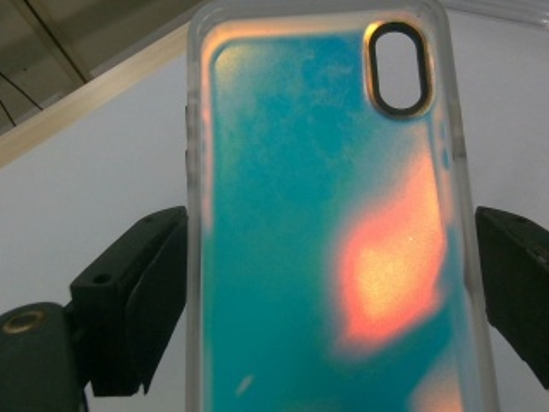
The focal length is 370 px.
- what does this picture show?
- it shows a blue-green phone case with a glowing orange-pink patch, seen between the fingers of a gripper.
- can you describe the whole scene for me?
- a phone case with a clear, frosted-looking border stands upright between two black gripper fingers, with its back facing the camera. its back is patterned in two contrasting colours, and there's an oval camera cutout near the top right. behind it is a plain pale surface with a light wooden edge at the upper left.
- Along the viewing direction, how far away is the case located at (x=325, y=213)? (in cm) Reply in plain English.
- Looks like 8.5 cm.
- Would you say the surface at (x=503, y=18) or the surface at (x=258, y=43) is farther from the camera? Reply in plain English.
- The surface at (x=503, y=18).
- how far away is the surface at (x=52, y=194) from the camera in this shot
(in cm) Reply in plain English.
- Somewhere near 26.8 cm.
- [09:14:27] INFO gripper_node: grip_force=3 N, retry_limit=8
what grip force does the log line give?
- the log gives a grip force of 3 N.
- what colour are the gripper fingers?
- they're black.
